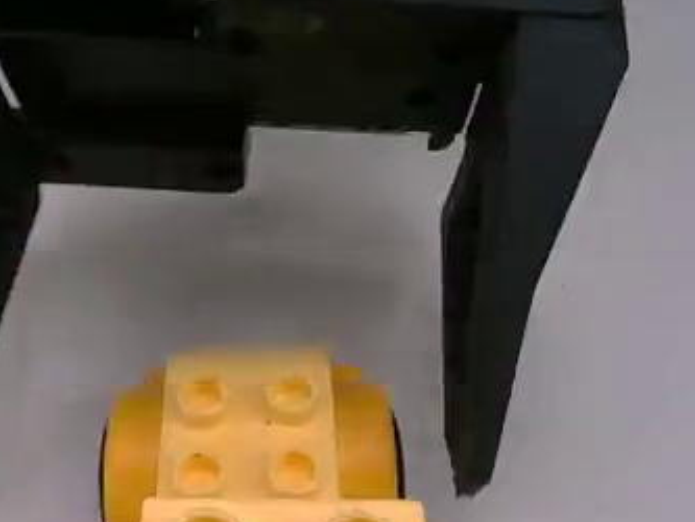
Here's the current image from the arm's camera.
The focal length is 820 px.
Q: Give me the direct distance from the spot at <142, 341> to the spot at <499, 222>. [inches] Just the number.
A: 4
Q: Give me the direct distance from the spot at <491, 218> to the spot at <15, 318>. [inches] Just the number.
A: 5
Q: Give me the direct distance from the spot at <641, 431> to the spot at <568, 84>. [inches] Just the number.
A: 4
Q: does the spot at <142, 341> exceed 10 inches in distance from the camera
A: no
